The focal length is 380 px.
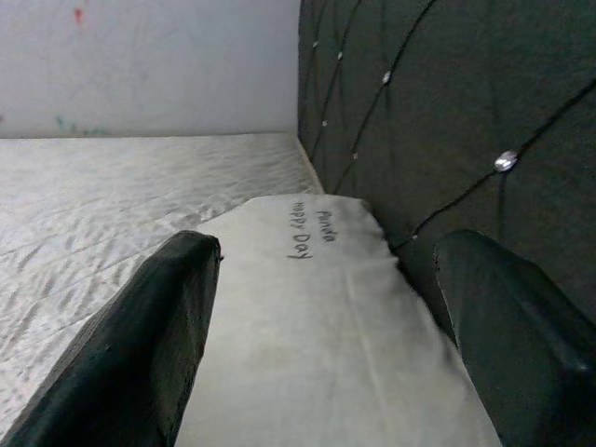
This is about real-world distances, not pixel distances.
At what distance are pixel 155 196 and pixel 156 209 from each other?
0.216 ft

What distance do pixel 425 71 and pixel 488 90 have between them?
12.6 cm

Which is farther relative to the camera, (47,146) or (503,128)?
(47,146)

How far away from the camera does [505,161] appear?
0.328m

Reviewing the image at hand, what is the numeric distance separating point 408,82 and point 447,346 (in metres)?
0.330

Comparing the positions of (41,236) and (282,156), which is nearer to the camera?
(41,236)

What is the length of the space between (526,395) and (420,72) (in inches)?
18.17

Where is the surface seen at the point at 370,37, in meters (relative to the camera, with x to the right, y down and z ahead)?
(0.117, -0.299, 0.615)

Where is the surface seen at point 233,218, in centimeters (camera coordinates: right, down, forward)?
(-10.8, -0.4, 62.2)

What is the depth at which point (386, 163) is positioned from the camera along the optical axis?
577mm

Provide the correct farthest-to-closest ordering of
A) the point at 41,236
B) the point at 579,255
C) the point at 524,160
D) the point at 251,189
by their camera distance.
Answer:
the point at 251,189
the point at 41,236
the point at 524,160
the point at 579,255

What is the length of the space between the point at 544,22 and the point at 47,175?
3.789 ft

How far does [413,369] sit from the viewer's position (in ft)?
1.125

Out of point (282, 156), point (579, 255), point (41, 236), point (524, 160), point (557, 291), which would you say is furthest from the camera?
point (282, 156)

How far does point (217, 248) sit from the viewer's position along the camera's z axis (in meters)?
0.100

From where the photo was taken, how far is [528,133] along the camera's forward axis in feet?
0.988

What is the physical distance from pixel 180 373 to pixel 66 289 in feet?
2.290

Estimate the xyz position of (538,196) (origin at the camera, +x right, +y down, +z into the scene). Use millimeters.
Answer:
(187, -19, 293)

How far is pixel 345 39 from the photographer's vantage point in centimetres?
74.0

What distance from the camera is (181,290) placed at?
2.84 inches

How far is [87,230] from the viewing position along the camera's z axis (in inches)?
31.85

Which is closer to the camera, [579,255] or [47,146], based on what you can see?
[579,255]

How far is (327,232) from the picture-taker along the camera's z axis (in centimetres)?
51.4
